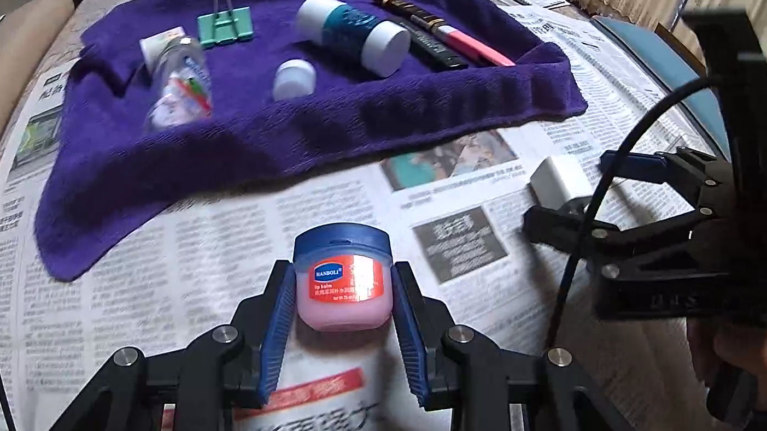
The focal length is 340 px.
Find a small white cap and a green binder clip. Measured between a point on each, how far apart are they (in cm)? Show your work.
Small white cap: at (295, 78), depth: about 17.6 cm
Green binder clip: at (225, 25), depth: about 22.7 cm
Gap in the image plane: about 9.2 cm
Depth gap = 22.7 - 17.6 = 5.1 cm
Total distance = sqrt(gap in the image plane^2 + depth gap^2) = sqrt(9.2^2 + 5.1^2) = 10.5 cm
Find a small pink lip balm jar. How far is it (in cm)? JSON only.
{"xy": [344, 284], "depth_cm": 10.6}
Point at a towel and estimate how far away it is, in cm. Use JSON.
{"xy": [292, 129], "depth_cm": 14.7}
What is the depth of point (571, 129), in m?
0.212
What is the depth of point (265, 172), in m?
0.152
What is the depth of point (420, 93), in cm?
16.2
